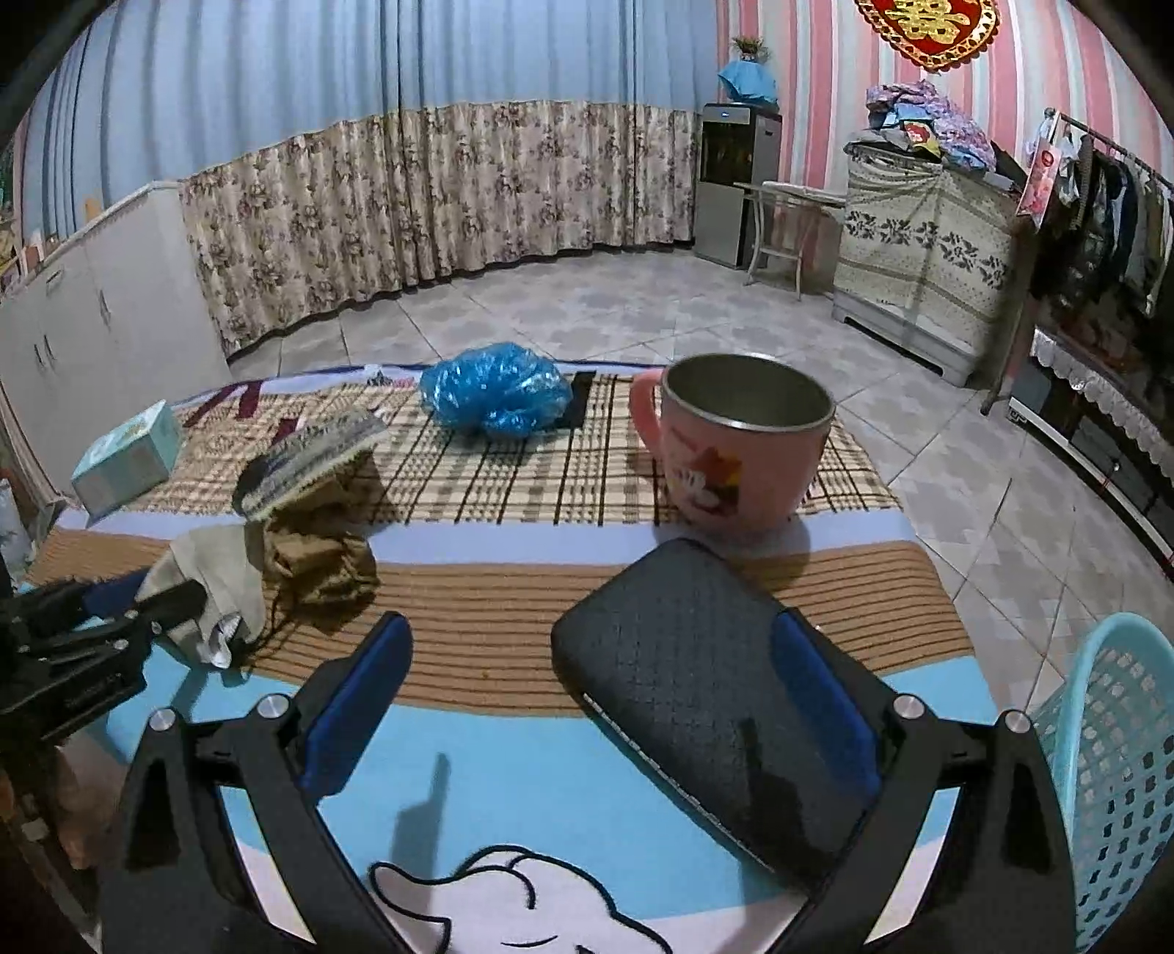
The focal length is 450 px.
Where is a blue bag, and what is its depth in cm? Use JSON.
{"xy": [499, 389], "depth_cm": 25.6}
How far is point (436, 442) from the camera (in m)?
0.276
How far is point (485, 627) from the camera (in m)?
0.178
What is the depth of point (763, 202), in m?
1.984
